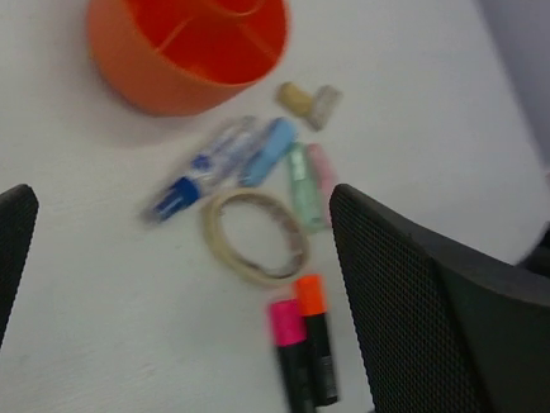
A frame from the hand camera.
Prompt: How far is the fingertip position from the blue-tipped white pen at pixel x=202, y=171? Roughly is fine.
Response: 0.26m

